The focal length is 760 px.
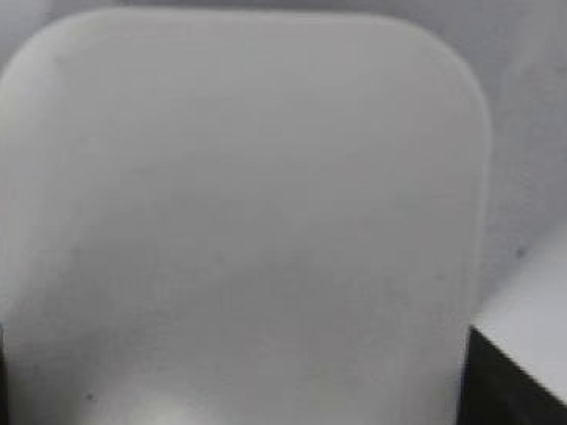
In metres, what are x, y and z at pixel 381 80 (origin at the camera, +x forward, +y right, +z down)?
(0.096, 0.012, -0.016)

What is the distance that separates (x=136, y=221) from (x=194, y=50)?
0.076 ft

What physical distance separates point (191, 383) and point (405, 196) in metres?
0.038

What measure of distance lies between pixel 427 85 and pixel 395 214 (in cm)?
1.7

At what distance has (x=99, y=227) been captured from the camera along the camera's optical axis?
0.323 feet

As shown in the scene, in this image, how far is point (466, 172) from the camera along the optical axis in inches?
3.92

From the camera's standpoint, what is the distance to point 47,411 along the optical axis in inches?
4.08

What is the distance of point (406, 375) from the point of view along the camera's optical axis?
0.105m

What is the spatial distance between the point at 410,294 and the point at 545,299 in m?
0.061

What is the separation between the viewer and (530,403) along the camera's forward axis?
9.2cm

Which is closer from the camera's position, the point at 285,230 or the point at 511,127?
the point at 285,230

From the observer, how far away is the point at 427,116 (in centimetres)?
9.8

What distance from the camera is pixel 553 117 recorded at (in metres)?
0.137

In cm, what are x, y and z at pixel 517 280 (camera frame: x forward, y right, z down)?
(15.0, 4.5, 1.3)

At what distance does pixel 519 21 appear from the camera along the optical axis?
0.425 feet

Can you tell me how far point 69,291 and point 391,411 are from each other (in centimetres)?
4.7

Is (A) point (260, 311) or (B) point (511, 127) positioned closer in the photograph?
(A) point (260, 311)

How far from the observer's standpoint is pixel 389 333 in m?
0.104

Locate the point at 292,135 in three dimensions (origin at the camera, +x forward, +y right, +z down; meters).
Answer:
(0.097, 0.001, -0.010)
